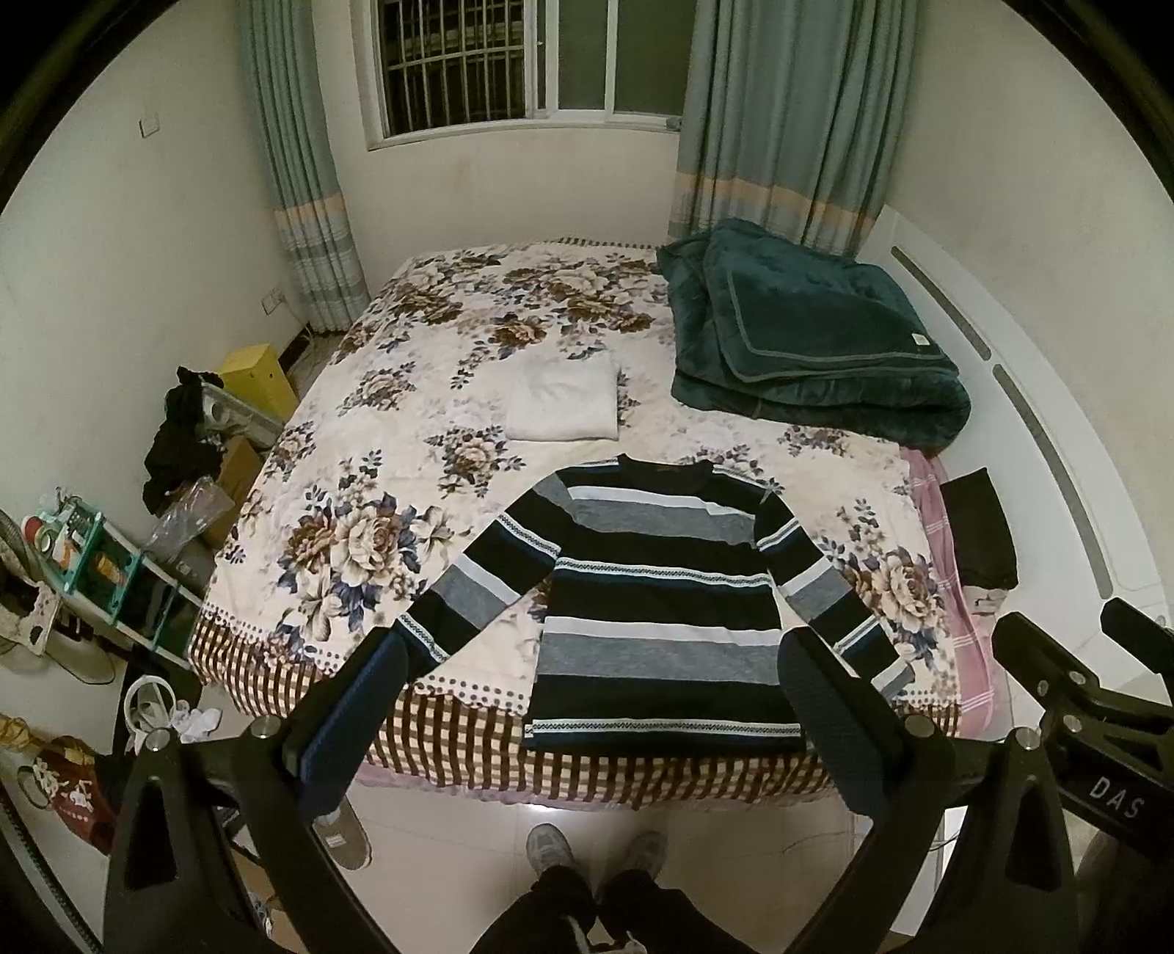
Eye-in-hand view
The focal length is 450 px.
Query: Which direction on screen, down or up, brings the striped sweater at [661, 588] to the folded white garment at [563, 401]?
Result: up
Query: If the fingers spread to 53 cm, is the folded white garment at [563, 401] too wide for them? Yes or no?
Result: no
